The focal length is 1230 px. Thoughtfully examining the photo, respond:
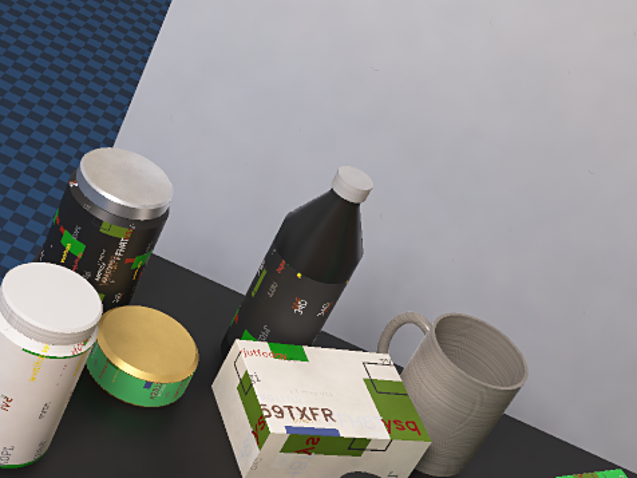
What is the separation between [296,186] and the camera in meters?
1.407

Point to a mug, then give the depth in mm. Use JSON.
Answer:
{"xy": [454, 394], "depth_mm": 983}

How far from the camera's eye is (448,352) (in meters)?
1.065

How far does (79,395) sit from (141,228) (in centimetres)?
13.5

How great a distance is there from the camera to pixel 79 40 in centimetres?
278.2

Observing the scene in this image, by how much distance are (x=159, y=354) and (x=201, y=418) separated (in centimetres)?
6.2

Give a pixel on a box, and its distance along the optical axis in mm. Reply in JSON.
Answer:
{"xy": [317, 414], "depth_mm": 940}

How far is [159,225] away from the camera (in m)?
0.957

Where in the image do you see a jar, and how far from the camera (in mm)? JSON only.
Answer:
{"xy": [110, 222], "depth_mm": 931}

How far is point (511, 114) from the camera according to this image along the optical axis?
4.350 feet

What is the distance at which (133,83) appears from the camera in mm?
2732

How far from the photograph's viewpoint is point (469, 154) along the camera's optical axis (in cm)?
135.7

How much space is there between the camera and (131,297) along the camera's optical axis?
3.328 feet

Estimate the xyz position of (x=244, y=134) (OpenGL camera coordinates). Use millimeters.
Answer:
(-84, 118, -1383)

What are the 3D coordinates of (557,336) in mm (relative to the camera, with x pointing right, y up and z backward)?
(283, -116, -1461)

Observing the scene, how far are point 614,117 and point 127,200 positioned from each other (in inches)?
23.86
